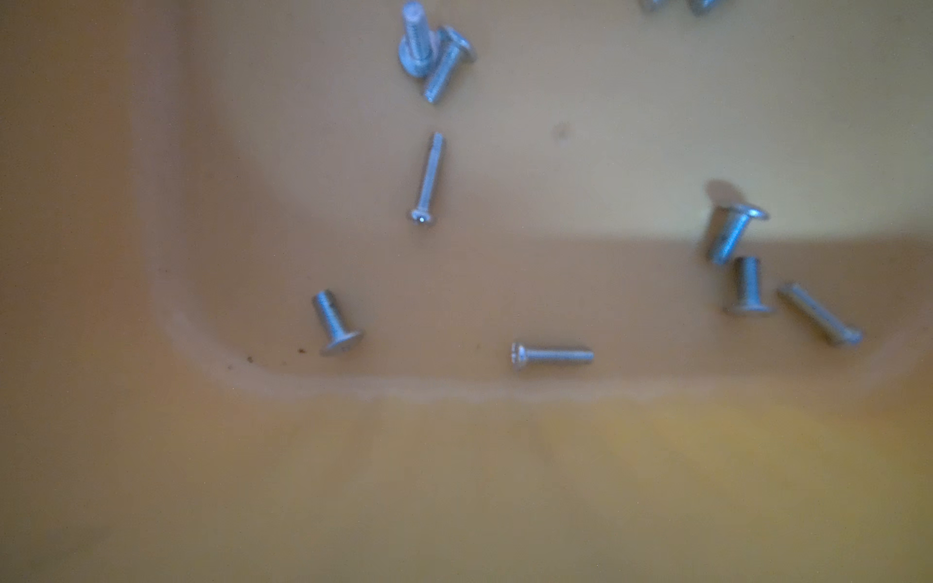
Left/right offset of the small silver screw near (743, 213) with respect to the end effector, in millimetres? A rough figure will do. Just the number. Use signs: + is right.
+73

For alignment with the small silver screw near (743, 213), how much vertical motion in the tool frame does the gripper need, in millimetres? A rough figure will do. Just the number. Count down as positive.
-65

Depth estimate for the small silver screw near (743, 213), please. Use millimetres. A rough figure will do. Just the number.
88

